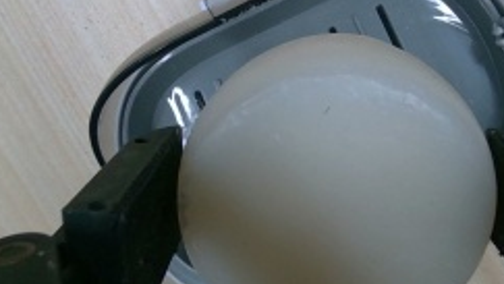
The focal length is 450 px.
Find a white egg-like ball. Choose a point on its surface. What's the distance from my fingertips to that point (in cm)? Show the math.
Where the fingertips would meet: pixel (327, 154), depth ≈ 11.2 cm
White egg-like ball: pixel (339, 187), depth ≈ 7.5 cm
Ahead = object depth − fingertip depth = 7.5 − 11.2 = -3.7 cm
Right of the fingertips ≈ -0.1 cm
Down from the fingertips ≈ 0.3 cm
Total distance = √(ahead² + right² + down²) = √((-3.7)² + (-0.1)² + 0.3²) = 3.7 cm
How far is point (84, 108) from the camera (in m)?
0.18
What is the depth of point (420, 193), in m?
0.08
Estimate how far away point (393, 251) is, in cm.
7.8
